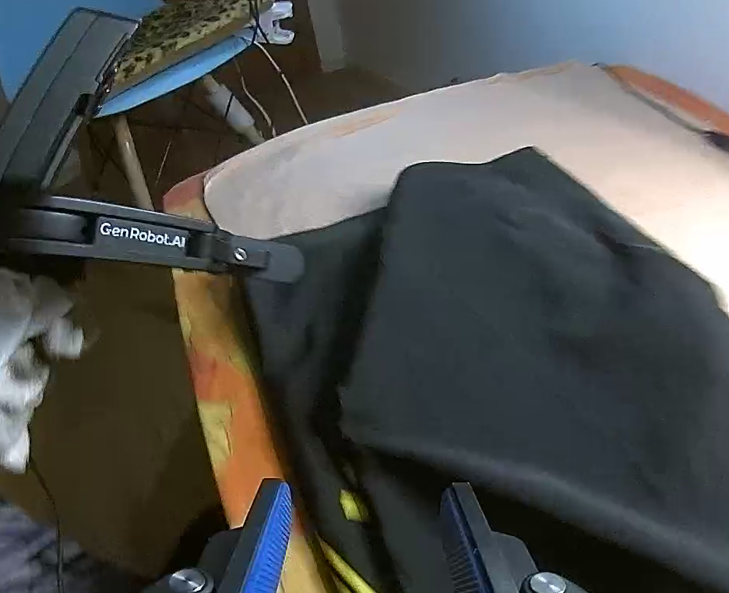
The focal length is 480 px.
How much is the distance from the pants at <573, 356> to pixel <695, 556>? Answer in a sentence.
Between the pants at <573, 356> and pixel <695, 556>, the distance is 4.5 inches.
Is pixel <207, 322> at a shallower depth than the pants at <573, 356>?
No.
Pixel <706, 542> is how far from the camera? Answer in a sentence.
From the look of it, pixel <706, 542> is 5.5 inches from the camera.
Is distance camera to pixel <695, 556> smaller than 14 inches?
Yes.
